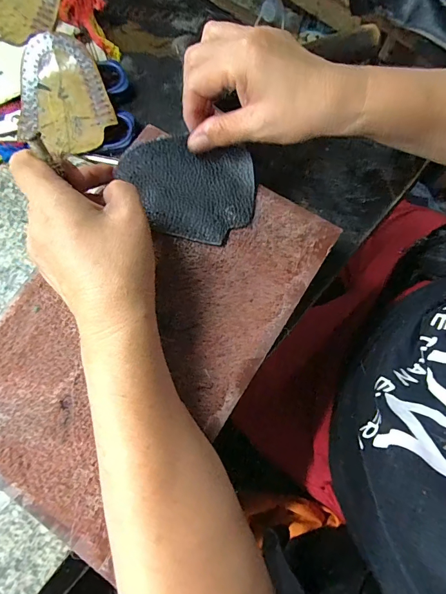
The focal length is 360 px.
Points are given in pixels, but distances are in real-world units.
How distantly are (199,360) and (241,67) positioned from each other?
0.635 ft

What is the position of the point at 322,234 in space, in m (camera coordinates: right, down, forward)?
(0.075, -0.047, 0.272)

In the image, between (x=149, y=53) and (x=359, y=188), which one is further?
(x=149, y=53)

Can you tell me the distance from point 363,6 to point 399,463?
2.175ft

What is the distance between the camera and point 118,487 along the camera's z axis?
19.1cm

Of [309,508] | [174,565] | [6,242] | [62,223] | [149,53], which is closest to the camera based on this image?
[174,565]

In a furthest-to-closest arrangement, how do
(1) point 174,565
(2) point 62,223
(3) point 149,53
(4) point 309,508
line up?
1. (4) point 309,508
2. (3) point 149,53
3. (2) point 62,223
4. (1) point 174,565

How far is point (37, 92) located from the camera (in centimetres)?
33.8

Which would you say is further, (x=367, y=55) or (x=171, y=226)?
(x=367, y=55)

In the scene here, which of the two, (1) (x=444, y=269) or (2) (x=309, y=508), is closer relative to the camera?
(1) (x=444, y=269)

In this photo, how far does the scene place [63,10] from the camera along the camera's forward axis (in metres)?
0.344

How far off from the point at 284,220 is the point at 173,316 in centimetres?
11.1

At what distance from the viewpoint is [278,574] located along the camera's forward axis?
1.289ft

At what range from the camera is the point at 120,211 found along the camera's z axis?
21.5 cm

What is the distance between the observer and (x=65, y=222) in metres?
0.200

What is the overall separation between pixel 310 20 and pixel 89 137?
0.891 m

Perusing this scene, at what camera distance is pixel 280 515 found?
1.501 ft

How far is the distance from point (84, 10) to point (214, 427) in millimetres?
402

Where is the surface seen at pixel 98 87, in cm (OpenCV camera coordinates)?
(-11.6, -19.6, 33.9)

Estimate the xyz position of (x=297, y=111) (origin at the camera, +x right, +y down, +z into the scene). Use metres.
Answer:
(0.049, -0.123, 0.240)

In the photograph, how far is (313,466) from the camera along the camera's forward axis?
1.362 feet

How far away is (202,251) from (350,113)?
0.450 feet

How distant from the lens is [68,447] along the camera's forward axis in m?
0.244
